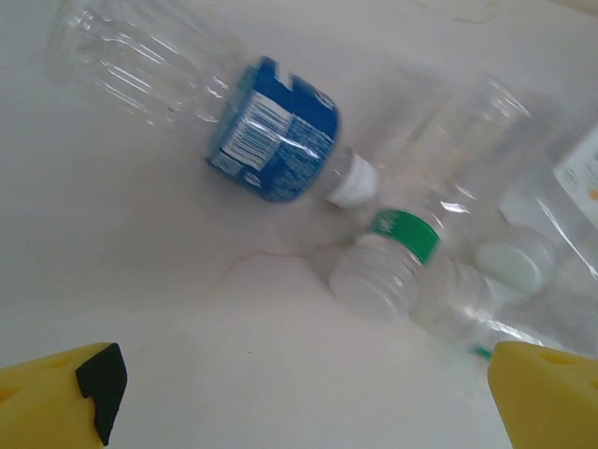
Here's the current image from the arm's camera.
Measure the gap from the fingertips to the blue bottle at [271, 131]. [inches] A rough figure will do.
Around 4 inches
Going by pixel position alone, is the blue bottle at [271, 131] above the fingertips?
Yes
